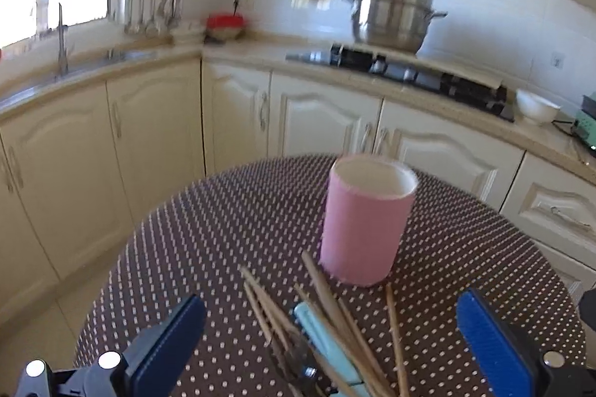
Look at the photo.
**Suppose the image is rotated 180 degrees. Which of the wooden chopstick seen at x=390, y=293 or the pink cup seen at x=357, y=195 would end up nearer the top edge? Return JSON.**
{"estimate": "the wooden chopstick"}

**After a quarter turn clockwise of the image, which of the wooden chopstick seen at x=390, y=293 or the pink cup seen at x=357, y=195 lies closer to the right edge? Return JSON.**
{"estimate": "the pink cup"}

